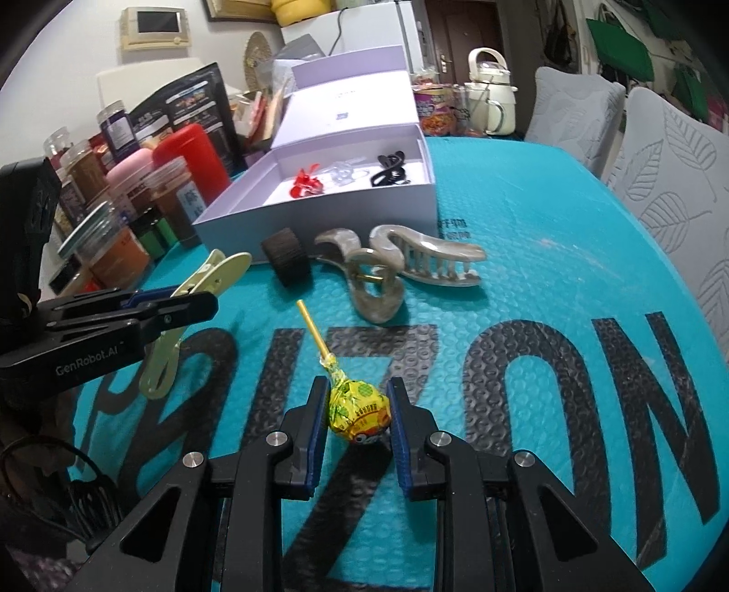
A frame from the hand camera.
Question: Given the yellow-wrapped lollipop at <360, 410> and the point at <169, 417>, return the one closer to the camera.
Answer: the yellow-wrapped lollipop at <360, 410>

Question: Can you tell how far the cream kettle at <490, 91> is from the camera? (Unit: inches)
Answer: 14.0 in

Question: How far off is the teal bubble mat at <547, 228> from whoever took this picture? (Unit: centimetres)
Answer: 20.9 cm

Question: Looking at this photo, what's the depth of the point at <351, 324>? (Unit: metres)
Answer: 0.182 m

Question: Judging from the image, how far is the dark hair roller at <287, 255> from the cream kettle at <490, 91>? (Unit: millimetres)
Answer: 492 mm

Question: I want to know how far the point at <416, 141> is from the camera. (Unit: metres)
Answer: 0.333 m

